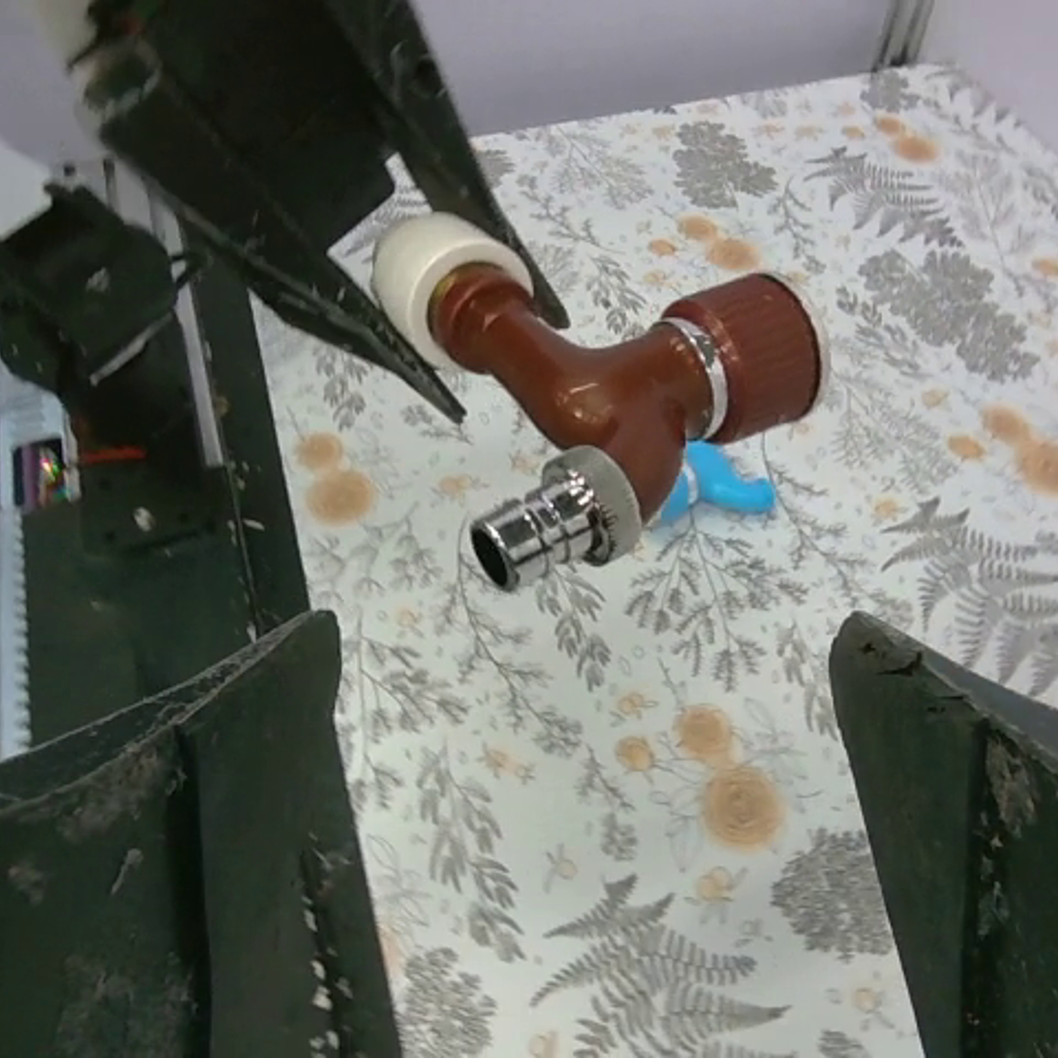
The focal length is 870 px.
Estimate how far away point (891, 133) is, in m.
0.778
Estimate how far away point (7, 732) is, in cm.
42.7
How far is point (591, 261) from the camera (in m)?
0.657
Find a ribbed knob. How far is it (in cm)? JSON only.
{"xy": [763, 331], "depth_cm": 19.6}
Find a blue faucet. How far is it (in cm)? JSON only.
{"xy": [710, 479], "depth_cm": 51.1}
